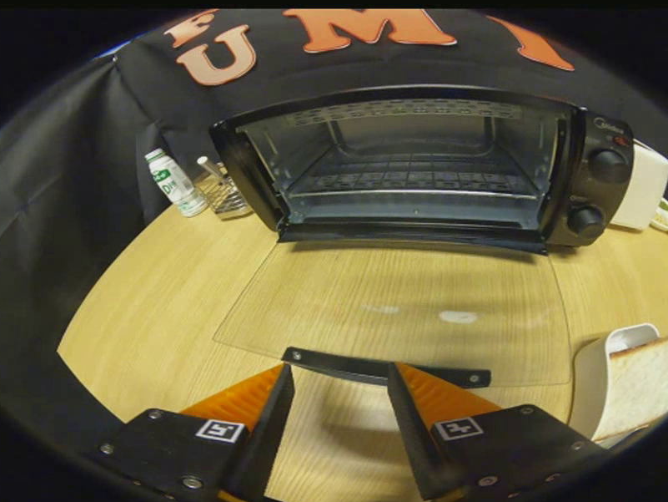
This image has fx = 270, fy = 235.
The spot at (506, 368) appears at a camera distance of 165 mm.
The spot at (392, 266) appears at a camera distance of 283 mm.
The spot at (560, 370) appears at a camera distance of 141 mm.
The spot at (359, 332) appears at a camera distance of 236 mm.
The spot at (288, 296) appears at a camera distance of 297 mm.
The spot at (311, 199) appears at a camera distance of 334 mm.
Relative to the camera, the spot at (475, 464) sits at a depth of 44 mm.
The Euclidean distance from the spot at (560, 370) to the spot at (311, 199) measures 337 mm.
